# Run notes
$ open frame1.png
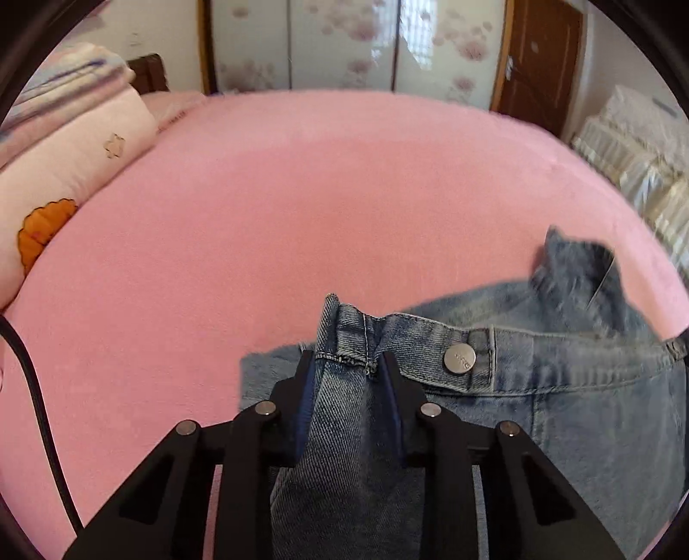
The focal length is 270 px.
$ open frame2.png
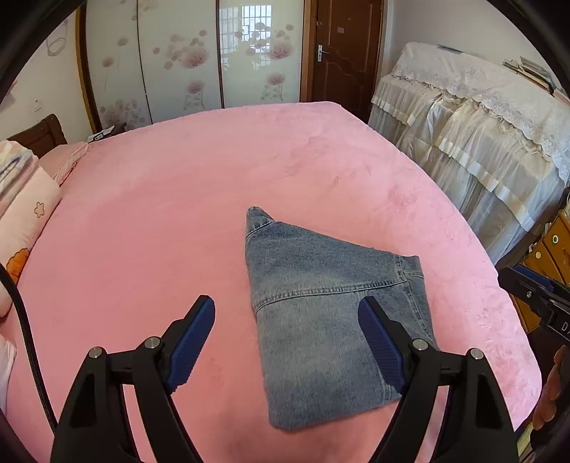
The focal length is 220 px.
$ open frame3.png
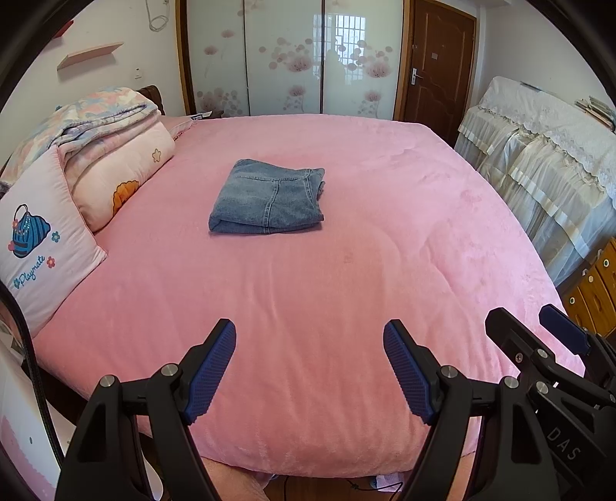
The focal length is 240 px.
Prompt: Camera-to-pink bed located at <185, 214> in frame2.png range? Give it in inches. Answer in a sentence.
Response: It's 19.3 inches away.

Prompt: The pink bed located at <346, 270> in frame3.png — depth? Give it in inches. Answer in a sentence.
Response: The depth is 18.6 inches.

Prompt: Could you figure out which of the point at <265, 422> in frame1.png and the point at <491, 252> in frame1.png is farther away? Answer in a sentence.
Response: The point at <491, 252> in frame1.png sits farther back.

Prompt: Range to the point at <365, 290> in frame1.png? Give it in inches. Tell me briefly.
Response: Roughly 7.9 inches from the viewpoint.

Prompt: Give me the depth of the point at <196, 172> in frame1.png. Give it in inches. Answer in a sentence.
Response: Its depth is about 13.9 inches.

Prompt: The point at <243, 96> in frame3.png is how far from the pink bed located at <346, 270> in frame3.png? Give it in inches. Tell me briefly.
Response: roughly 89.2 inches

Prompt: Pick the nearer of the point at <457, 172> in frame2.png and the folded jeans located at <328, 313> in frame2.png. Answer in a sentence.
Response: Pretty sure it's the folded jeans located at <328, 313> in frame2.png.

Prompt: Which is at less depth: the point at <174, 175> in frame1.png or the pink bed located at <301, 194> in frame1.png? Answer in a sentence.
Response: The pink bed located at <301, 194> in frame1.png is the nearer one.

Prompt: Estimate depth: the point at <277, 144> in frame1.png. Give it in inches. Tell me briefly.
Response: 16.2 inches.

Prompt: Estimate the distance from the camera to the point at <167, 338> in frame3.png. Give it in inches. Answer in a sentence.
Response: I'd say 14.3 inches.

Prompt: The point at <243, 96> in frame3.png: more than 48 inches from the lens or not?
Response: Yes

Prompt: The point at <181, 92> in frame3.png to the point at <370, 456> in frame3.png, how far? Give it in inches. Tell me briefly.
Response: Straight line: 112.3 inches.

